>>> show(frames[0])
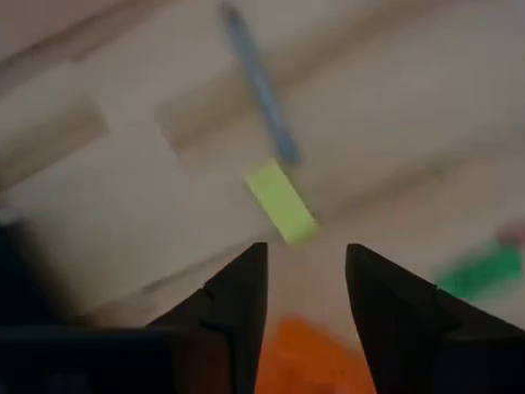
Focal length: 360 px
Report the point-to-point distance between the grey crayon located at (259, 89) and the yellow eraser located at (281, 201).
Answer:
My estimate is 0.063 m.
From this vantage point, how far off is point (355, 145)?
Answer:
Maybe 0.194 m.
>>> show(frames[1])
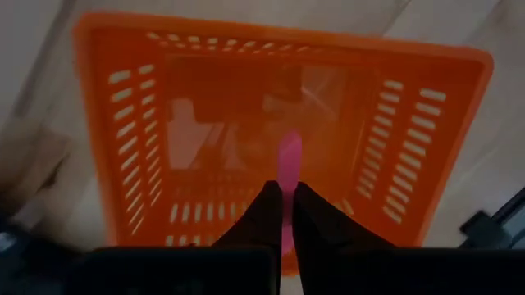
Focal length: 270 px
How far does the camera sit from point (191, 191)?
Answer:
That's 0.165 m.
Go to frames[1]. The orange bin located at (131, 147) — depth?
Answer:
Estimated at 0.114 m.
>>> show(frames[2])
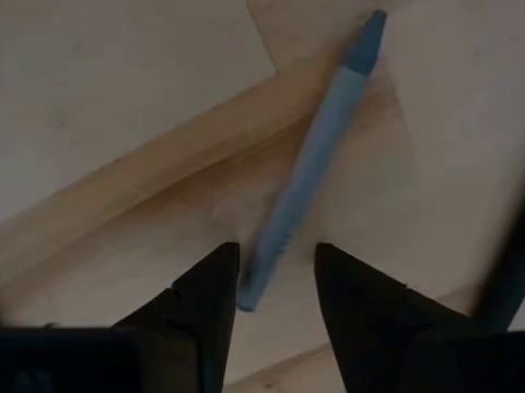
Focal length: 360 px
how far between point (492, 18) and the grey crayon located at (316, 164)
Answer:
Approximately 0.052 m.
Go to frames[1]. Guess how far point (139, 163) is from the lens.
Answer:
Approximately 0.123 m.
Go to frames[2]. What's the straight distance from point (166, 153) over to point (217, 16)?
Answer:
They're about 0.034 m apart.
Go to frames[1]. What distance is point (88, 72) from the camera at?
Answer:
Looks like 0.080 m.
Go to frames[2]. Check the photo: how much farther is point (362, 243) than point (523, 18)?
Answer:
Point (362, 243) is 0.024 m farther back.
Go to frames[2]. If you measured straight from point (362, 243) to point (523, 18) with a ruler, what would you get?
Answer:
The distance is about 0.068 m.
